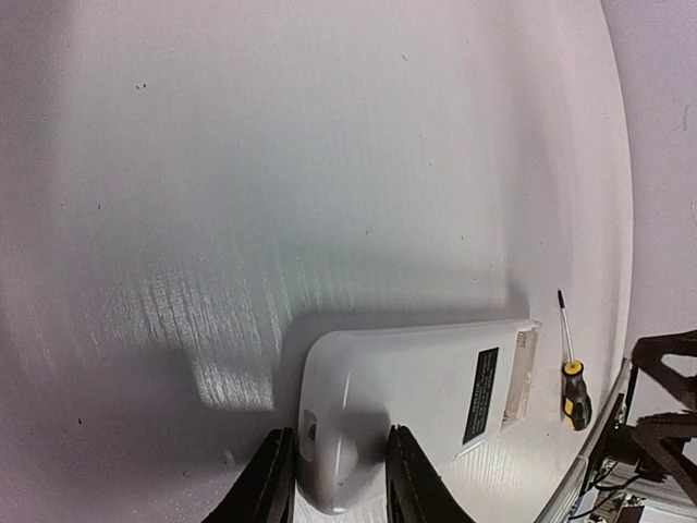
Query: Has the surface at 110,255 got more than 1.3 inches of space between it and the camera?
A. Yes
B. No
Result: A. Yes
Query: does the surface at 122,375 sit closer to the lens than the surface at 522,362 does
A. No
B. Yes
Result: B. Yes
Query: If I'm looking through this camera, how far away is the surface at 309,235?
A. 0.9 inches
B. 3.9 inches
C. 0.4 inches
D. 1.9 inches
Result: B. 3.9 inches
